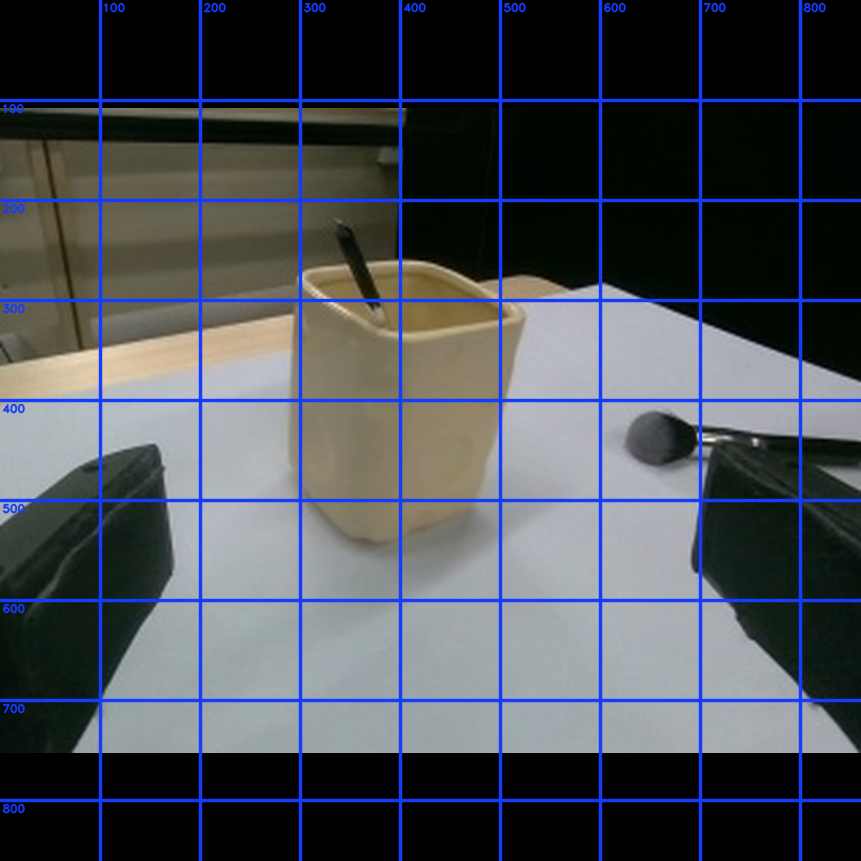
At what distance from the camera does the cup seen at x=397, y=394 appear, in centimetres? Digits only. 22.3
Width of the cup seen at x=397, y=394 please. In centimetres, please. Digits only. 9.7
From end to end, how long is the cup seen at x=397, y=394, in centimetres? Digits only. 13.9
